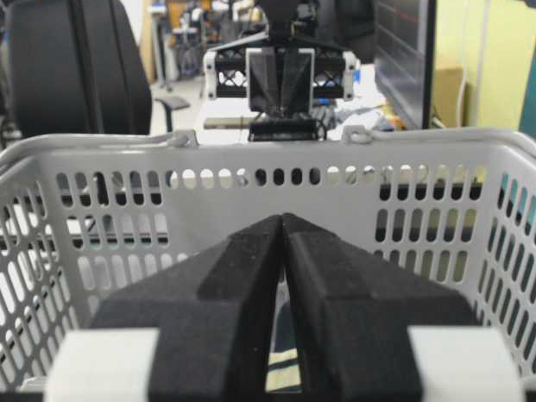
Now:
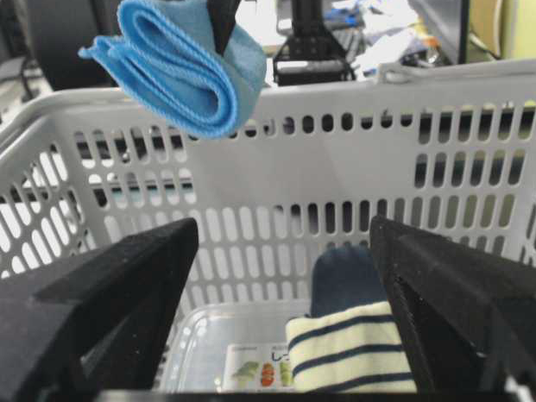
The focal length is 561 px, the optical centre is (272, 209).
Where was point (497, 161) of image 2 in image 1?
[451, 219]
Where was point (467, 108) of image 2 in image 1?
[423, 169]
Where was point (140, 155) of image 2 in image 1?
[119, 198]
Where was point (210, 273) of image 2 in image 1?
hidden
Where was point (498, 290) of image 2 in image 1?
on the gripper
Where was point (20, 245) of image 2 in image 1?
out of view
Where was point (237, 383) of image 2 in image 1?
out of view
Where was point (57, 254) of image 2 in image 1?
[30, 289]
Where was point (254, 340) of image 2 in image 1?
hidden
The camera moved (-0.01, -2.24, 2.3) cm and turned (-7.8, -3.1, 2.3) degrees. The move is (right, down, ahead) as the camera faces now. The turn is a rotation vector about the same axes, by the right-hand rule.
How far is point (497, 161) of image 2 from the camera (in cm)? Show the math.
Match in image 1: (451, 219)
Lens distortion: small
Corrected for the turn = (451, 219) rotated by (7.8, 3.1, -2.3) degrees = (485, 134)
Shift in y = 134 - 161 = -27 px
Pixels from centre = 134 - 209 = -75 px
Depth = (focal length · move down - pixels from centre · move ahead) / shift = (561 · (-2.24) - (-75) · 2.3) / (-27) = (-1256.64 - (-172.5)) / (-27) = -1084.14 / (-27) = 40.2 cm
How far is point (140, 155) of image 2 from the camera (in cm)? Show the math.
Match in image 1: (119, 198)
Lens distortion: small
Corrected for the turn = (119, 198) rotated by (7.8, 3.1, -2.3) degrees = (148, 127)
Shift in y = 127 - 155 = -28 px
Pixels from centre = 127 - 209 = -82 px
Depth = (focal length · move down - pixels from centre · move ahead) / shift = (561 · (-2.24) - (-82) · 2.3) / (-28) = (-1256.64 - (-188.6)) / (-28) = -1068.04 / (-28) = 38.1 cm
